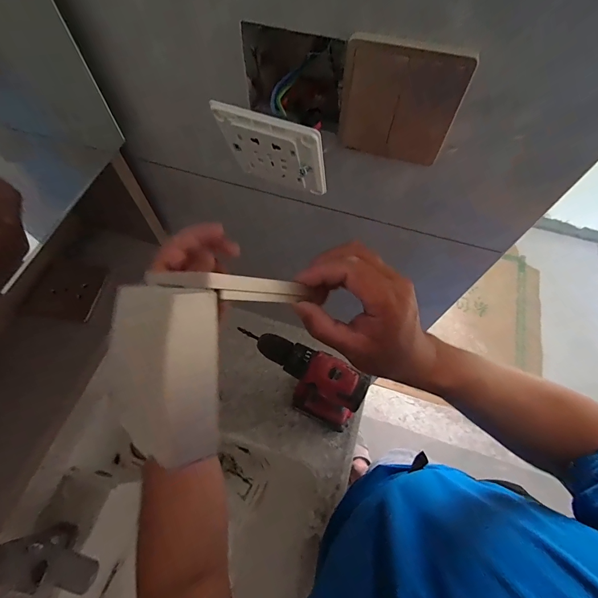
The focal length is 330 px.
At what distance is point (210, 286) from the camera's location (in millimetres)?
206

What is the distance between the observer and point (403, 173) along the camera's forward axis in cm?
30.4

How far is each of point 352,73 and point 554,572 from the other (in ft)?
1.138

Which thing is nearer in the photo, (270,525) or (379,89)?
(379,89)

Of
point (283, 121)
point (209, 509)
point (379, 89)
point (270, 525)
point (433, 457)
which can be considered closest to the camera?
point (283, 121)

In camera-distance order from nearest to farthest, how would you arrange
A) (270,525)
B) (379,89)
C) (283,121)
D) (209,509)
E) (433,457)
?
(283,121), (379,89), (209,509), (270,525), (433,457)

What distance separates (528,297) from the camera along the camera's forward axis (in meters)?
1.769

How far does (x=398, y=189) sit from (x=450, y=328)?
58.16 inches

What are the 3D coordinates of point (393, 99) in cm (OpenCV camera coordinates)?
(6.9, -14.7, 24.4)

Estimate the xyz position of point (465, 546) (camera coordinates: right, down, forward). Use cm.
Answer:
(12.4, 18.5, 24.7)

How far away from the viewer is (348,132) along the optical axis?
279 mm

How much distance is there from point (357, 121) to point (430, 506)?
14.32 inches

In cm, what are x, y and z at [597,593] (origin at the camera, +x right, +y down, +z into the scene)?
(16.1, 15.8, 17.8)

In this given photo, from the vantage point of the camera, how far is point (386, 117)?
256 millimetres

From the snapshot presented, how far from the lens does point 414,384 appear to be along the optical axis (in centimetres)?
29.3

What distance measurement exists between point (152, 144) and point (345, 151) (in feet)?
0.793

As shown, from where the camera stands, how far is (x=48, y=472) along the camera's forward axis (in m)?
0.595

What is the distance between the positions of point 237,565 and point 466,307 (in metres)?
1.494

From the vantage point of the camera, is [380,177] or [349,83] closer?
[349,83]

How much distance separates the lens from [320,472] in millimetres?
615

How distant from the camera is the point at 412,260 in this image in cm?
49.1

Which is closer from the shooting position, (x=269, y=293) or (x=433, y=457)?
(x=269, y=293)

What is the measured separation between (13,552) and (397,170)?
2.256 feet
